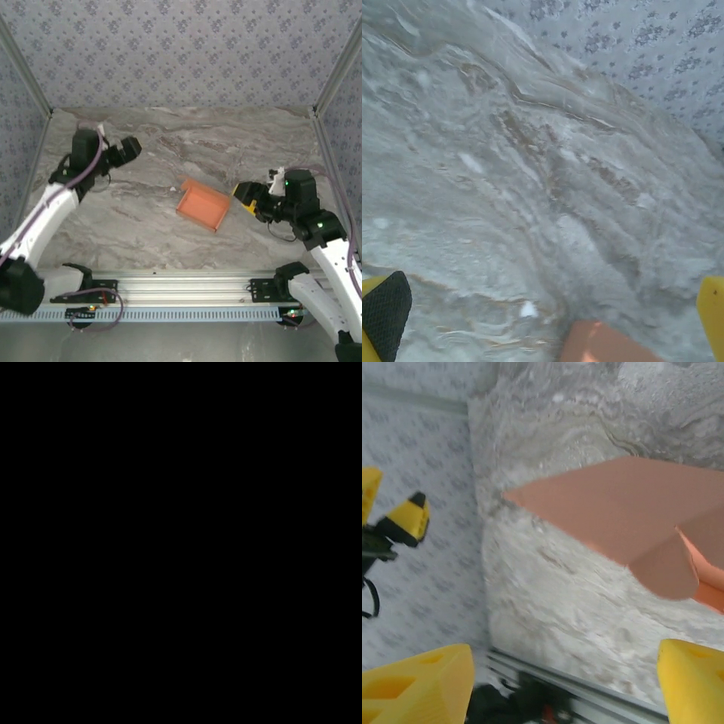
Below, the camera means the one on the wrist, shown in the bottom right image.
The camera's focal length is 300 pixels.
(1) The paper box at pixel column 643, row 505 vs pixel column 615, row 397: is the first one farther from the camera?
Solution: nope
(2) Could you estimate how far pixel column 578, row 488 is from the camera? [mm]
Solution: Close to 224 mm.
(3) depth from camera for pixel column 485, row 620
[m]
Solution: Its depth is about 0.849 m.
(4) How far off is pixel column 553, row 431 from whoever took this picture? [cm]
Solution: 49.1 cm, roughly.
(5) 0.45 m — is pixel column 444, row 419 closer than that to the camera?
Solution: nope
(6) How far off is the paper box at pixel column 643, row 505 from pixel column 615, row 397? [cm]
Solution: It comes to 24.3 cm.
